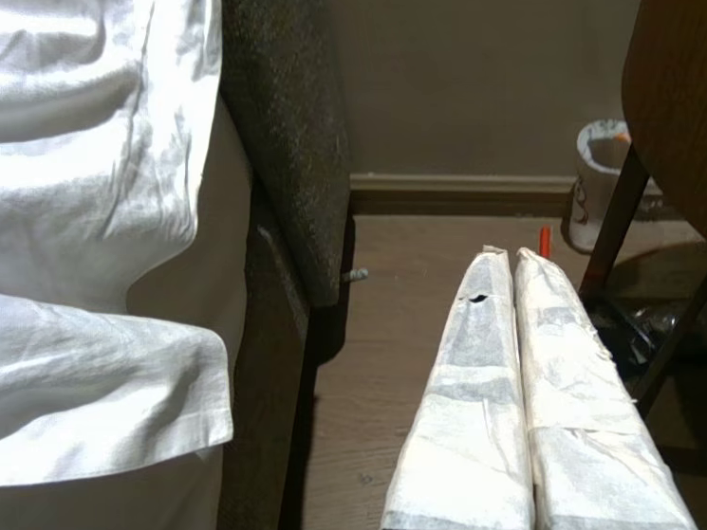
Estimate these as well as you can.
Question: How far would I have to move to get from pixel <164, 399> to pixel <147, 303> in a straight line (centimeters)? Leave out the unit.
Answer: 10

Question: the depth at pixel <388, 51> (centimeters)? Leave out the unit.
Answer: 75

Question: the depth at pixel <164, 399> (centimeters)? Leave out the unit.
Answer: 26

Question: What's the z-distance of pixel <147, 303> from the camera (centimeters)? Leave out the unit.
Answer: 34

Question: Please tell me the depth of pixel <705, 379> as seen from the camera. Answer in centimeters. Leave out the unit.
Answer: 74

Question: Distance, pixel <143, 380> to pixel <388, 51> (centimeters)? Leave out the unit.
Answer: 60

